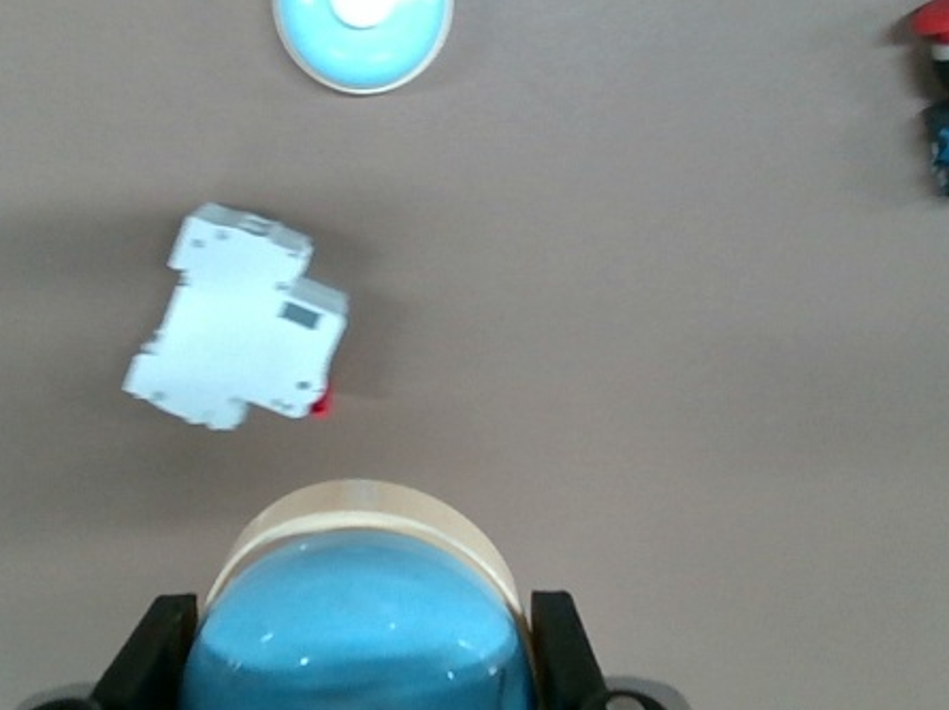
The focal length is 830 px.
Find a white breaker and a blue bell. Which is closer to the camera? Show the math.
White breaker: pixel (237, 346), depth ≈ 30.7 cm
Blue bell: pixel (363, 674), depth ≈ 11.7 cm
Depths: 11.7 < 30.7
Closer: blue bell
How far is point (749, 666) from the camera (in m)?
0.406
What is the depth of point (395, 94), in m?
0.317
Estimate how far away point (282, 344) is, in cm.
30.8
